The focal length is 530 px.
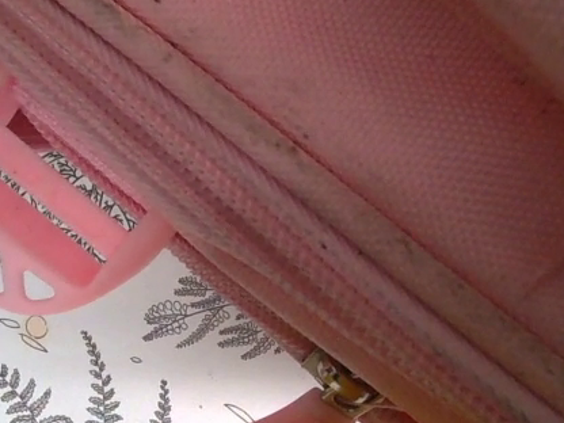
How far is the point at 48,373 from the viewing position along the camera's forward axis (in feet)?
0.499

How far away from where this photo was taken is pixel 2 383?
15.5cm

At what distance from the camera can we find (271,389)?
14.1cm

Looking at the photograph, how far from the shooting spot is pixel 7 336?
0.509 ft

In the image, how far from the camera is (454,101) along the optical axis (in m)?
0.065

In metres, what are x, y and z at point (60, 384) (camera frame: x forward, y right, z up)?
(0.151, -0.066, -0.052)

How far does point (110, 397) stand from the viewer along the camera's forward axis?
0.148m

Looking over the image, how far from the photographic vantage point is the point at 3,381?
0.507ft

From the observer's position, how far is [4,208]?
89mm

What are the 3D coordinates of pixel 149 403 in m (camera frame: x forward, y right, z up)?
(0.146, -0.038, -0.055)

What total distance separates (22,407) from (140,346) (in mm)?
44

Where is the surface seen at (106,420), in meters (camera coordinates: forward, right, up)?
(0.148, -0.051, -0.061)

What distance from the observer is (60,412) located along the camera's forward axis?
151 mm
